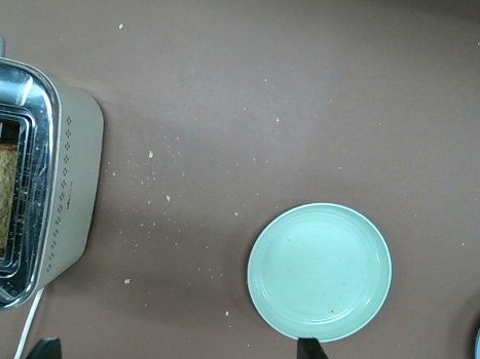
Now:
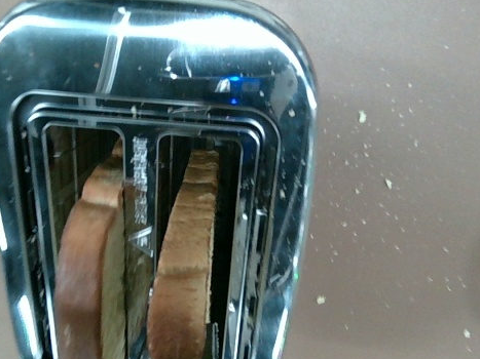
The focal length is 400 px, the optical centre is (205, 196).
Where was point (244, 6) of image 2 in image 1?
[25, 67]
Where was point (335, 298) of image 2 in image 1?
[137, 281]
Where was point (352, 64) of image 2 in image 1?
[144, 123]
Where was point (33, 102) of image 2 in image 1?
out of view
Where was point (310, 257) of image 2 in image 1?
[120, 248]
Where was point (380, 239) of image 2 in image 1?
[165, 237]
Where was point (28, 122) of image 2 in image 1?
out of view
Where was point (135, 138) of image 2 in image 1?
out of view
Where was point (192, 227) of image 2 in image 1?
out of view
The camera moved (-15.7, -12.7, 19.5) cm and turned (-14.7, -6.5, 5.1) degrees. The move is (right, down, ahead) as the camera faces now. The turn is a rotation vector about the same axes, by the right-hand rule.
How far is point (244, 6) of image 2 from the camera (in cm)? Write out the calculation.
Match in image 1: (25, 67)
Lens distortion: small
Corrected for the turn = (25, 67) rotated by (14.7, 6.5, -5.1) degrees = (44, -33)
Shift in x = 44 − 244 = -200 px
Pixels from centre = 44 − 205 = -161 px
Depth = (focal length × move right − pixels from centre × move ahead) / shift = (400 × (-15.7) − (-161) × 19.5) / (-200) = (-6280 − (-3139.5)) / (-200) = -3140.5 / (-200) = 15.7 cm
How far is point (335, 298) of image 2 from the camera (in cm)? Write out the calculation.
Match in image 1: (137, 281)
Lens distortion: small
Corrected for the turn = (137, 281) rotated by (14.7, 6.5, -5.1) degrees = (187, 180)
Shift in x = 187 − 335 = -148 px
Pixels from centre = 187 − 205 = -18 px
Depth = (focal length × move right − pixels from centre × move ahead) / shift = (400 × (-15.7) − (-18) × 19.5) / (-148) = (-6280 − (-351)) / (-148) = -5929 / (-148) = 40.1 cm
